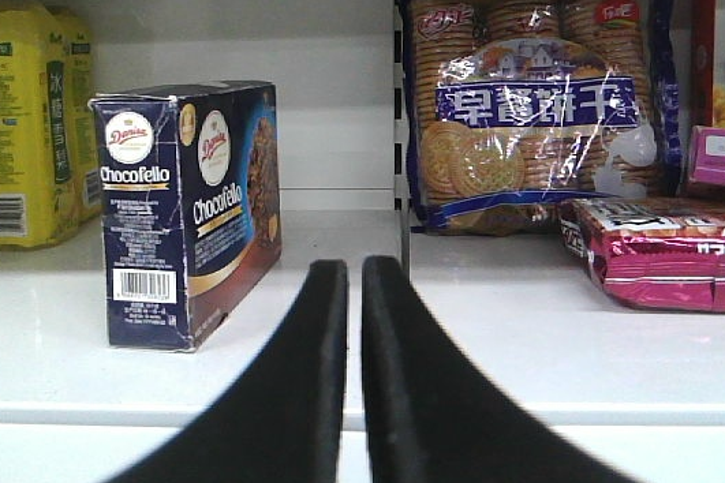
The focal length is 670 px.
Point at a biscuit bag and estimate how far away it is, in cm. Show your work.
Location: (531, 112)
Edges: (409, 115), (652, 102)
Size in the image = sqrt((652 - 409)^2 + (115 - 102)^2) = 243 px
Real size ≈ 17.5 cm
Distance from the camera = focal length * real size / size in the image = 670 * 17.5 / 243 = 48.3 cm
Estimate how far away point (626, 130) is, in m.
0.480
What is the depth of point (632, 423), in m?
0.245
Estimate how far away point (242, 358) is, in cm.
31.3
